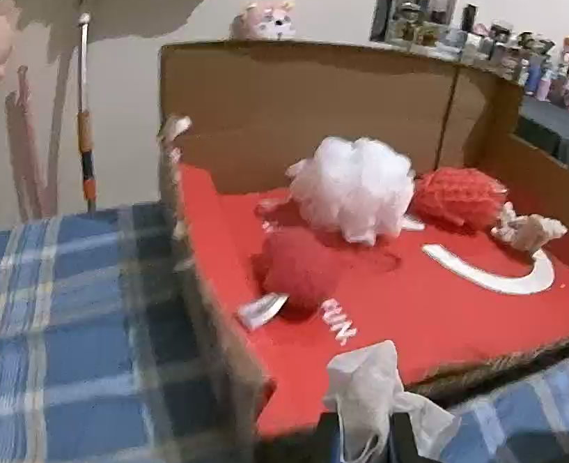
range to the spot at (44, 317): 236mm
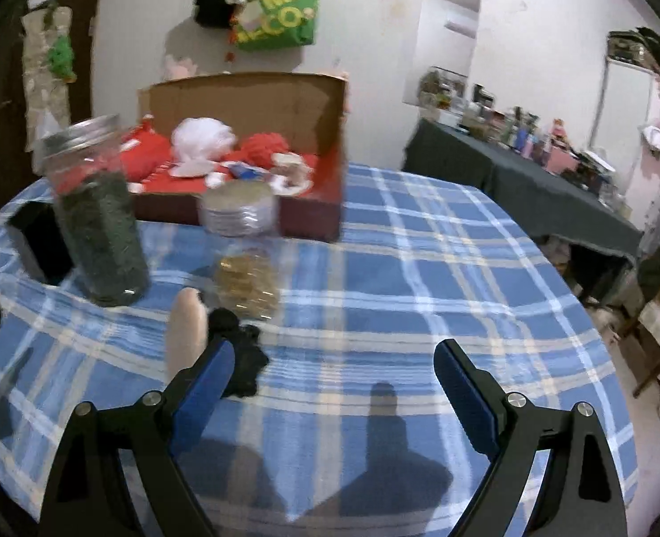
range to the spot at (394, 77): 992mm
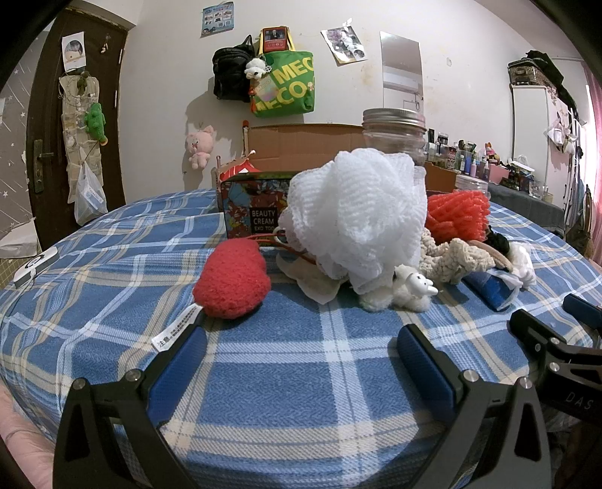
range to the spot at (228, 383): 85mm
